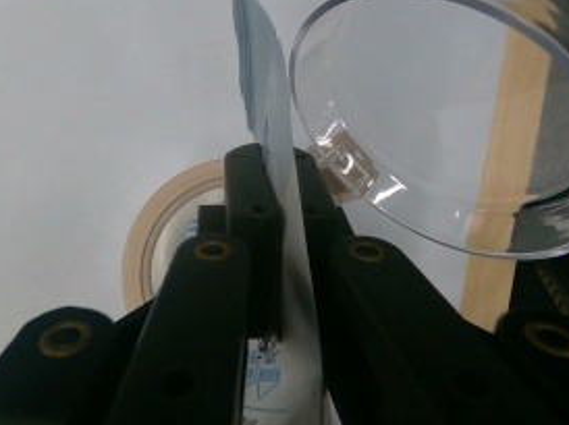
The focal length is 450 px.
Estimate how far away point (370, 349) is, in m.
0.063
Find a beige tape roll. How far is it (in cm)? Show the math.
Pixel: (196, 185)
Endpoints: (123, 286), (210, 162)
Size in pixels = √((210 − 123)² + (286 − 162)²) = 151 px
True size ≈ 5.1 cm
Depth = focal length × true size ÷ size in pixels = 450 × 5.1 ÷ 151 = 15.2 cm
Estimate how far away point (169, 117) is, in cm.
24.9
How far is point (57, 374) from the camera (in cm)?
5.5
